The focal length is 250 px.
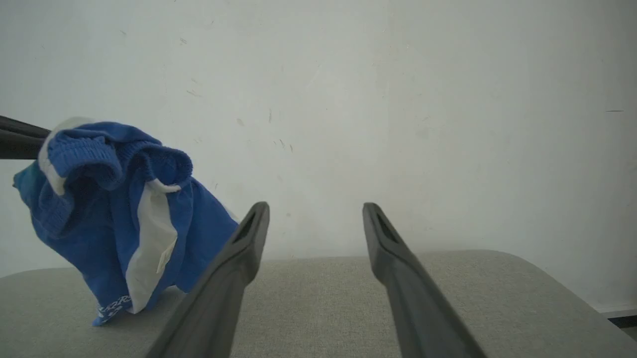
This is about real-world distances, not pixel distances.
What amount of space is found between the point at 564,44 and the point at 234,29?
1.905 ft

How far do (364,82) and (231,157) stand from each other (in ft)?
0.961

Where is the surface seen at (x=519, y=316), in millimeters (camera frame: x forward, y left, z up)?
(282, -243, -169)

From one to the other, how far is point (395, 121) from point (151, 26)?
0.481 metres

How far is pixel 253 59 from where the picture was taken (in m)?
0.439

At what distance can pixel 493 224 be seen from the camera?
0.503m

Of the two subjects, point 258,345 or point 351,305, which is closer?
point 258,345

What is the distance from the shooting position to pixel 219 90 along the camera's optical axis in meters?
0.455

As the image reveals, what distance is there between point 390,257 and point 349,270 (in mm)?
340

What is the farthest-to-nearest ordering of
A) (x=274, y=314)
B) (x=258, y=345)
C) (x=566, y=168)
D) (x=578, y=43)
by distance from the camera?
1. (x=566, y=168)
2. (x=578, y=43)
3. (x=274, y=314)
4. (x=258, y=345)

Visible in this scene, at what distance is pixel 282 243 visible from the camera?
1.801ft

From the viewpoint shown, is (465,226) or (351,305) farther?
(465,226)

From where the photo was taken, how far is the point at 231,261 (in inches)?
2.87

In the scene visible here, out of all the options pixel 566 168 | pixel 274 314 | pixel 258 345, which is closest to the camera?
pixel 258 345

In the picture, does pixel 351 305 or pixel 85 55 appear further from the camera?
pixel 85 55

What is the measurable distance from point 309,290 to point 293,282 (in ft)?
0.106

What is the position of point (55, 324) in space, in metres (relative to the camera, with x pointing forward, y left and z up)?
(0.310, 0.357, -0.203)

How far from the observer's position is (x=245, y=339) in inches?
10.85

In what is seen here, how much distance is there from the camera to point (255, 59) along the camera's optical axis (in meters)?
0.439

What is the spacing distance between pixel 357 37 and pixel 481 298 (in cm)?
44.3

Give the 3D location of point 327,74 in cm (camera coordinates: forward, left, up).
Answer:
(44.0, -1.8, 18.5)

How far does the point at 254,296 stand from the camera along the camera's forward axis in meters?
0.345

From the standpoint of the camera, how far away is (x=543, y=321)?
0.272 metres
